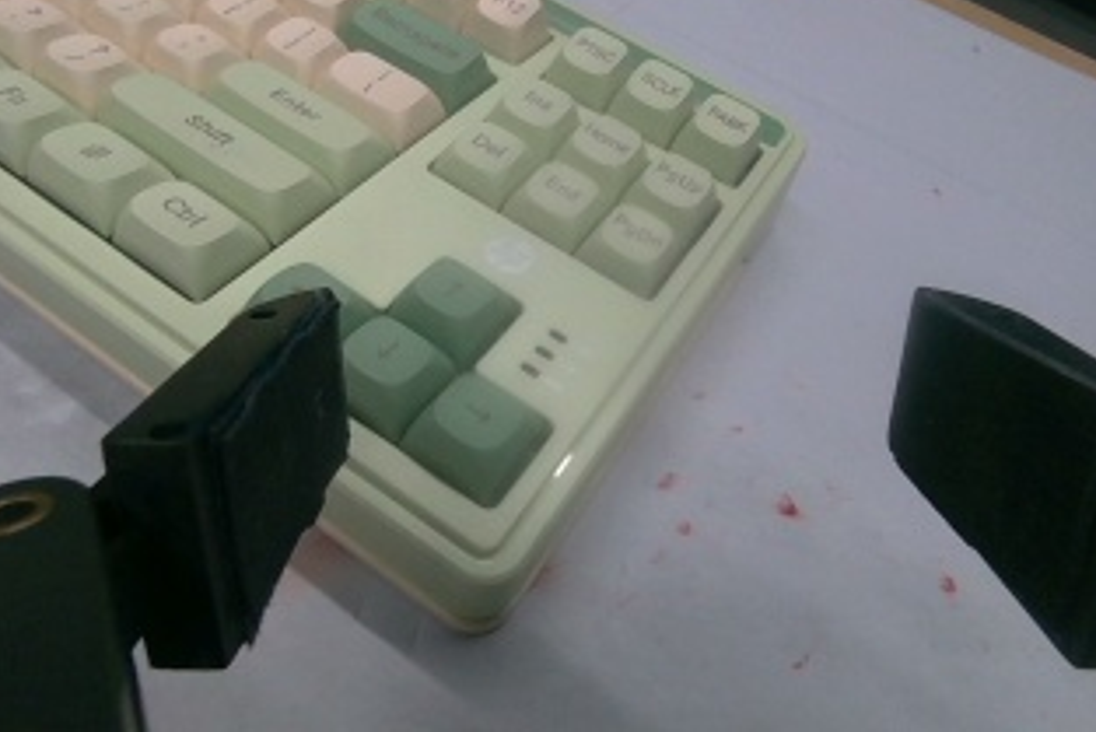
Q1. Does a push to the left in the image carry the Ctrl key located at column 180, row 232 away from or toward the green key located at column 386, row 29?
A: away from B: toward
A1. A

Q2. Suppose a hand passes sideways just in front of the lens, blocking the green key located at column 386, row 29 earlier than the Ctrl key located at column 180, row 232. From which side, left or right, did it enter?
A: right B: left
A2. A

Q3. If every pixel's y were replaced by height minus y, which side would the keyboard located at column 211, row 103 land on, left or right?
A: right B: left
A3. B

